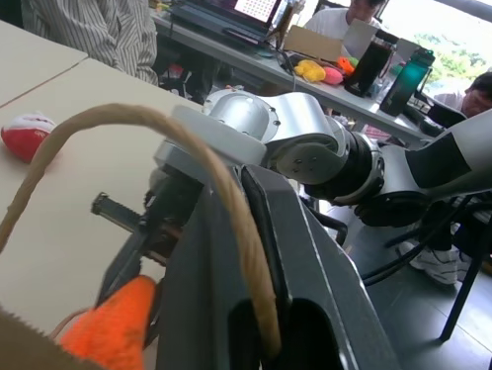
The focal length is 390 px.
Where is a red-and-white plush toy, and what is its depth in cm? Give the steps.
Position in the image: (25, 133)
Endpoints: (11, 151), (38, 113)
Size in pixels = sqrt((38 - 11)^2 + (151 - 113)^2) = 47 px
Physical size: about 5.0 cm
Depth = focal length * physical size / size in pixels = 390 * 5.0 / 47 = 41.5 cm
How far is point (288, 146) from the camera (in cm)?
29.1
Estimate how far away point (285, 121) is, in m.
0.292
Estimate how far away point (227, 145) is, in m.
0.185
